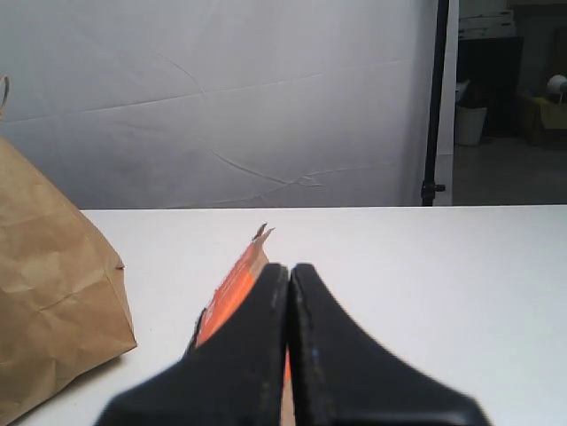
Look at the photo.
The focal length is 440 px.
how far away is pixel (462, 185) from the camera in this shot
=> 265.4 cm.
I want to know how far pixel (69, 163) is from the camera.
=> 102.3 cm.
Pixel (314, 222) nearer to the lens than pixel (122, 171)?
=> Yes.
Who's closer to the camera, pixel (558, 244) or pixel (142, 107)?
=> Pixel (558, 244).
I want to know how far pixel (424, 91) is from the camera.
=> 87.6 cm.
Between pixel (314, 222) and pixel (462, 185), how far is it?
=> 224.3 cm.
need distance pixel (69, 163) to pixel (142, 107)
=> 23.4 cm.
